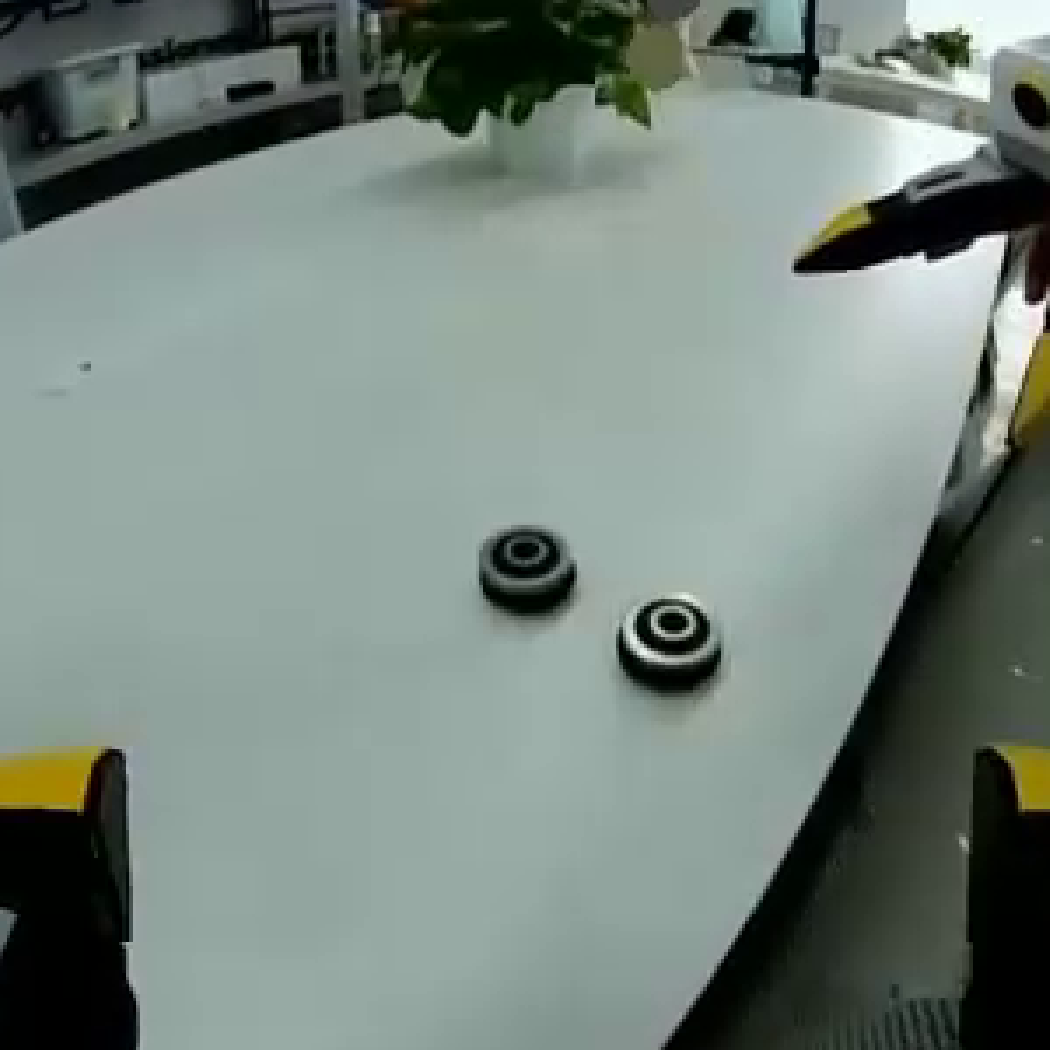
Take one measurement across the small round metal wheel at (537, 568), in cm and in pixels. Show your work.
Real span: about 4.2 cm
Opposite edges: (481, 568), (575, 568)
Span in pixels = 575 - 481 = 94 px
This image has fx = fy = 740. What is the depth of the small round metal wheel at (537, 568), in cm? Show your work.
Distance from the camera = focal length * real span / span in pixels = 740 * 4.2 / 94 = 33.1 cm
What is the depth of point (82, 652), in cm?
28.9
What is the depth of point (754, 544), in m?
0.365
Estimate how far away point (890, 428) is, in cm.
45.2
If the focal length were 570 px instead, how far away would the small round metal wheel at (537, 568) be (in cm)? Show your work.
Distance from the camera = focal length * real span / span in pixels = 570 * 4.2 / 94 = 25.5 cm
